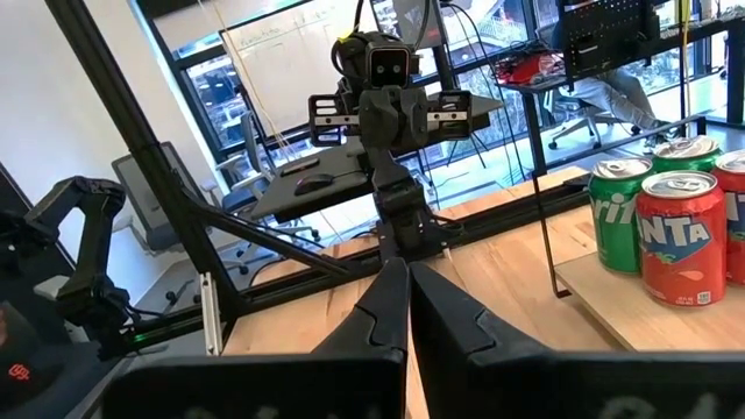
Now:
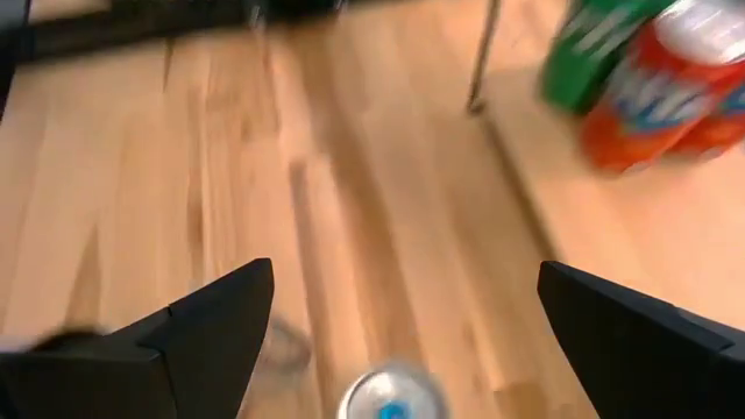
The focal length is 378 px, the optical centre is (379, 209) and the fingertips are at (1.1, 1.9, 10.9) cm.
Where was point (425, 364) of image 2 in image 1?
out of view
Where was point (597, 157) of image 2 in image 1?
[666, 297]
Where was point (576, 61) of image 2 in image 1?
[612, 230]
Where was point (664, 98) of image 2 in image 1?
[671, 225]
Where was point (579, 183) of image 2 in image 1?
[660, 321]
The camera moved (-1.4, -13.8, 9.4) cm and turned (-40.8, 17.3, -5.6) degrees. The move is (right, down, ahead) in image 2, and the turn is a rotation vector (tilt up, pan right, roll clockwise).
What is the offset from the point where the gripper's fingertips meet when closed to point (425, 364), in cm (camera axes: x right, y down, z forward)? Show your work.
Same point in image 1: out of view, so can't triangulate
Depth by eye ≈ 30.2 cm
Right of the camera = (x - centre x) · depth / focal length = (425 - 379) · 30.2 / 378 = 3.7 cm
Down from the camera = (y - centre y) · depth / focal length = (364 - 209) · 30.2 / 378 = 12.4 cm
From the fingertips = (right, down, depth) - fingertips = (3.7, 12.4, 30.2) - (1.1, 1.9, 10.9) = (2.6, 10.5, 19.3) cm
Between the fingers? no
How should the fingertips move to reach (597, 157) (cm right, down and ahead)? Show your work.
Same point in image 1: (666, 297)
Lens distortion: small
With the camera's turn undone = (666, 297) rotated by (40.8, -17.3, 5.6) degrees = (531, 39)
Parallax in y = 39 - 157 = -118 px
Pixels from centre = 39 - 209 = -170 px
Depth = (focal length · move down - pixels from centre · move ahead) / parallax = (378 · (-13.8) - (-170) · 9.4) / (-118) = (-5216.4 - (-1598)) / (-118) = -3618.4 / (-118) = 30.7 cm
Right of the camera ≈ 17.9 cm
Down from the camera ≈ -4.3 cm
From the fingertips = (right, down, depth) - fingertips = (17.9, -4.3, 30.7) - (1.1, 1.9, 10.9) = (16.8, -6.2, 19.8) cm
Between the fingers? no
